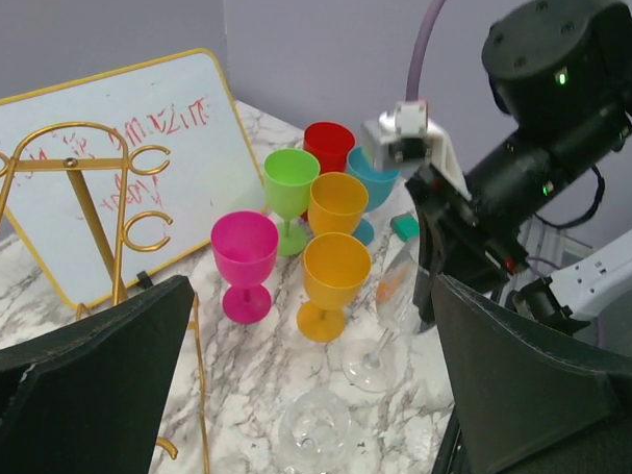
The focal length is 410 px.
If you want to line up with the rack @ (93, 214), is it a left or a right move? left
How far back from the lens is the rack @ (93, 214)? approximately 354 millimeters
